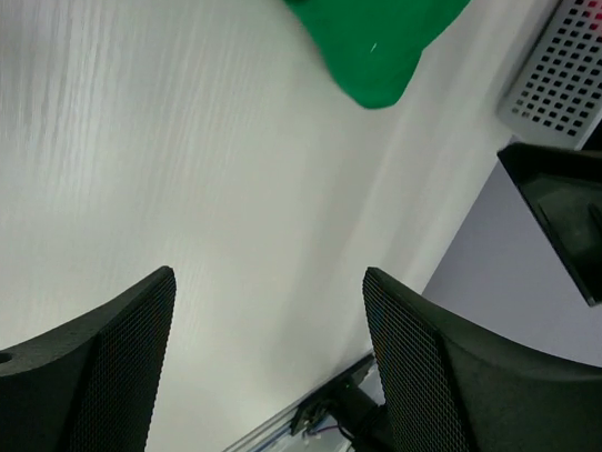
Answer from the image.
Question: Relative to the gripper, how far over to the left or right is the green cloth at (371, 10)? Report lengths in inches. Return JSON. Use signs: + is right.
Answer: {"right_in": 1.9}

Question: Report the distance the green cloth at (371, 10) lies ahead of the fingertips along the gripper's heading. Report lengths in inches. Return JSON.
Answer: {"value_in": 5.0}

